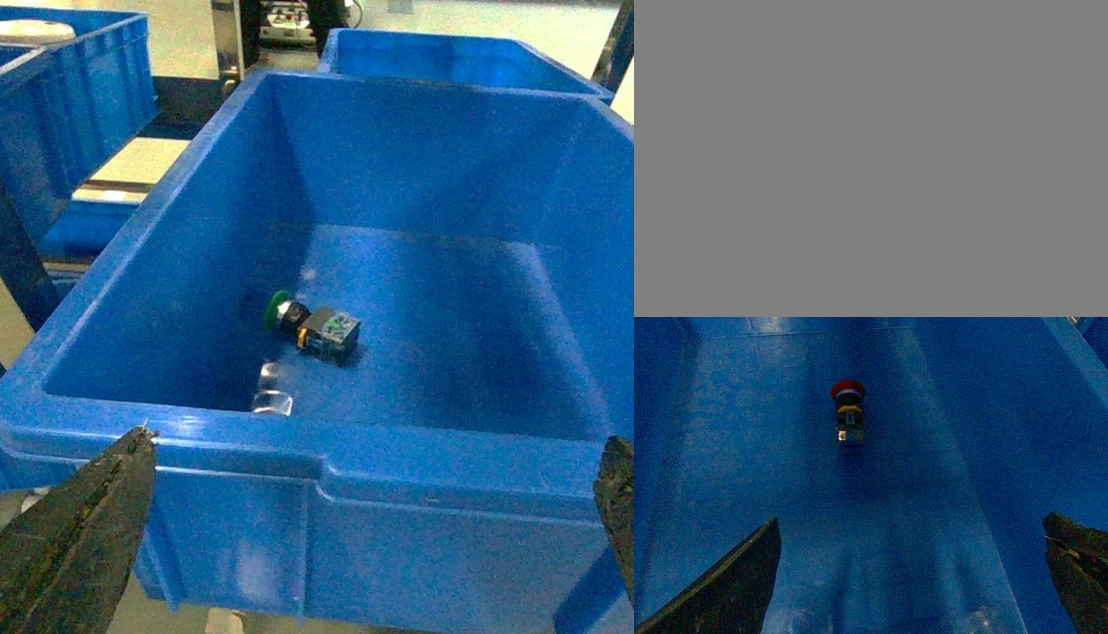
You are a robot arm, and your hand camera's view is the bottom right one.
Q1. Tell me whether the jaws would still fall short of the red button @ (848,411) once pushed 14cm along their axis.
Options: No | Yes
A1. Yes

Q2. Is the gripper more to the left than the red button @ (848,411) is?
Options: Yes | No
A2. No

